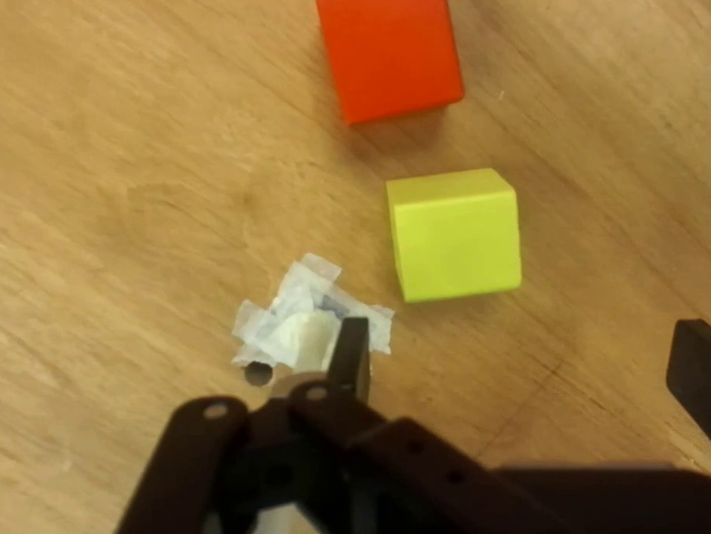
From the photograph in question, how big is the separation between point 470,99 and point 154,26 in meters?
0.094

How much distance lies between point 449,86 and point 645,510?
10.6 cm

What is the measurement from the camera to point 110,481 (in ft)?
0.650

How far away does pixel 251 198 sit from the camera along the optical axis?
0.587 feet

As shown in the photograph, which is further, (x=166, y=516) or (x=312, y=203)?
(x=312, y=203)

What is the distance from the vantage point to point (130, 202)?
0.588 ft

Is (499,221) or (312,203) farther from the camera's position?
(312,203)

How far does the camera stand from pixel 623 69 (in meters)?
0.170

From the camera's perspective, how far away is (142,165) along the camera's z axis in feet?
0.581

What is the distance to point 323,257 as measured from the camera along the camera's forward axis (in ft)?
0.600

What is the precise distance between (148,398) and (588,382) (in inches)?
5.88

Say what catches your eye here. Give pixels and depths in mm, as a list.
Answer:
- yellow block [458, 243]: 152 mm
- red-orange block [391, 55]: 143 mm
- table [144, 219]: 180 mm

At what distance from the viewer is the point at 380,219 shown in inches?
7.10

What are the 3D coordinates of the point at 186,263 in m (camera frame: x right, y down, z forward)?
(-0.052, -0.001, 0.183)

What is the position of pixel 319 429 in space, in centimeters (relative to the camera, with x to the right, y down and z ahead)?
(-0.6, 3.0, 10.5)

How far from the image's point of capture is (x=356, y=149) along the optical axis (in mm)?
176

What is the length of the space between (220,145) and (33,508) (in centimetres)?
13.7

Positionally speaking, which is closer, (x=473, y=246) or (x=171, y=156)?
(x=473, y=246)
